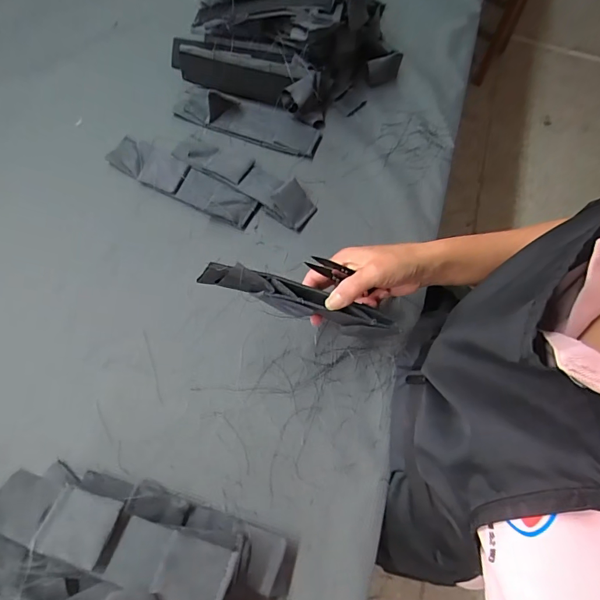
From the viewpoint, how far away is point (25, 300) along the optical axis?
448mm

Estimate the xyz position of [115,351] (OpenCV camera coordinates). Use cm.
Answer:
(-19.8, 5.5, 44.0)

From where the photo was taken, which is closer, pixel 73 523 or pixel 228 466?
pixel 73 523

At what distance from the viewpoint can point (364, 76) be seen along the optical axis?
58.0cm

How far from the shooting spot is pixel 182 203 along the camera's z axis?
20.10 inches

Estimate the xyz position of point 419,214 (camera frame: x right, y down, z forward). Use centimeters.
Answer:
(15.6, -11.3, 53.8)

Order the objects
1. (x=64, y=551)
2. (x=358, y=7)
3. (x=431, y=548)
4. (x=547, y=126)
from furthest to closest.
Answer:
(x=547, y=126) > (x=358, y=7) > (x=431, y=548) > (x=64, y=551)

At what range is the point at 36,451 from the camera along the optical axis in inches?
15.88

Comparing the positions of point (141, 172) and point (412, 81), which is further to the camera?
point (412, 81)

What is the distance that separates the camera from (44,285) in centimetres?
45.4

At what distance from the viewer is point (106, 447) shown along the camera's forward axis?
1.340 feet

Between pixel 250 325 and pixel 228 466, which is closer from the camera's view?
pixel 228 466

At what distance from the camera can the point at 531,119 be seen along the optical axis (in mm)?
1685

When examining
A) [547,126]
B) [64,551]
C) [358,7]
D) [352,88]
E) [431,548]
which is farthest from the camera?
[547,126]

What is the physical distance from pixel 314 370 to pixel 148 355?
18.1 centimetres

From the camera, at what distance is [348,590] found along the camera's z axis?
0.378 meters

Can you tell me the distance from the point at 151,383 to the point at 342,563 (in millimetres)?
258

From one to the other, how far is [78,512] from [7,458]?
14.3 cm

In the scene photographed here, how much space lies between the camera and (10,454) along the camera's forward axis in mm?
403

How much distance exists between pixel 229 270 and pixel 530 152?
1.691 meters

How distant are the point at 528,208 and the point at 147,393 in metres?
1.612

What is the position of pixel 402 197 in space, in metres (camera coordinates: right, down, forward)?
(0.135, -0.134, 0.538)

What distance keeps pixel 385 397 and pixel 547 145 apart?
1.659 metres
